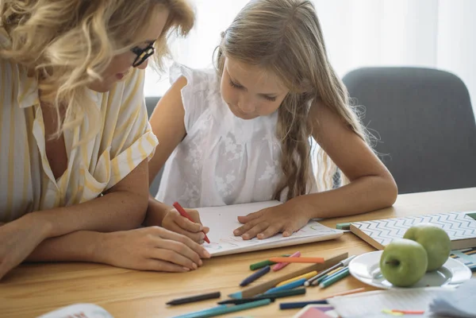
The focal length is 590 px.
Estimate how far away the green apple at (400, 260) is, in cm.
90.6
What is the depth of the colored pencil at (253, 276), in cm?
96.2
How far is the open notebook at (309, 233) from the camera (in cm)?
115.3
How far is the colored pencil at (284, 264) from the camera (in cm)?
100.4
